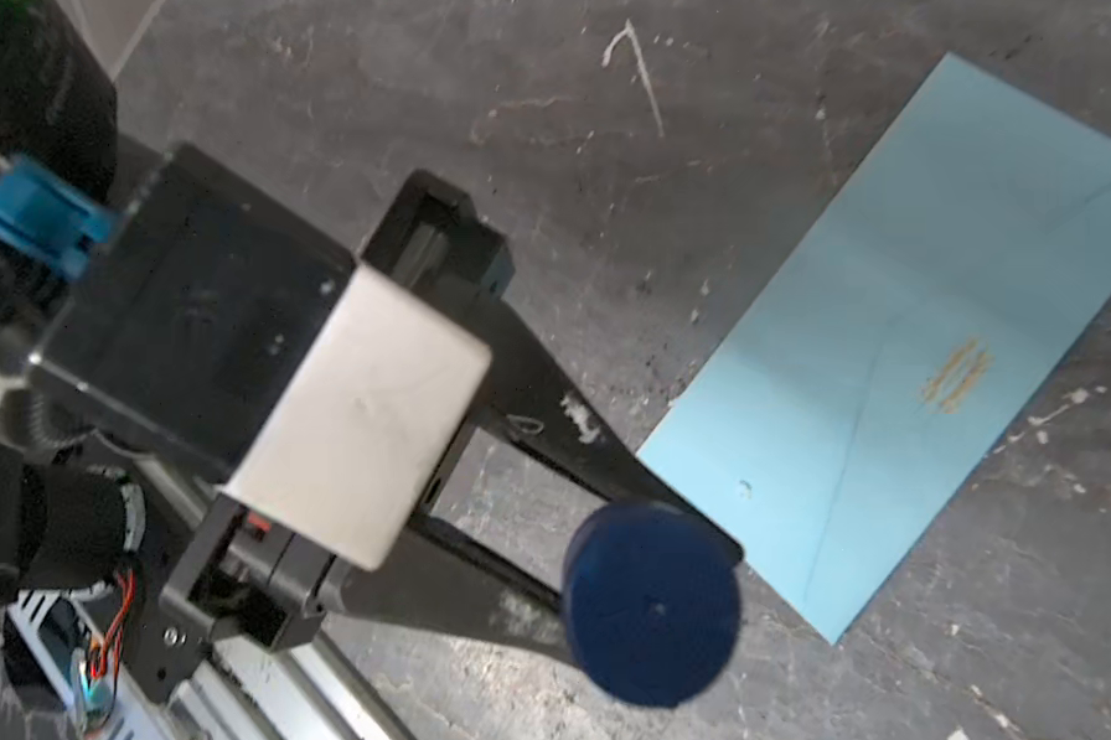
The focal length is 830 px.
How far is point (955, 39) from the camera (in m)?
0.38
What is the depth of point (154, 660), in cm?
44.3
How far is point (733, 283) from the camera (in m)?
0.39
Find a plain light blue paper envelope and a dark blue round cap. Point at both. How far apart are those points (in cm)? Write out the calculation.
Plain light blue paper envelope: at (993, 218), depth ≈ 34.9 cm
Dark blue round cap: at (654, 590), depth ≈ 11.9 cm
Offset in the image plane ≈ 18.5 cm
Depth offset = 34.9 − 11.9 = 23.0 cm
Distance = √(offset in the image plane² + depth offset²) = √(18.5² + 23.0²) = 29.5 cm
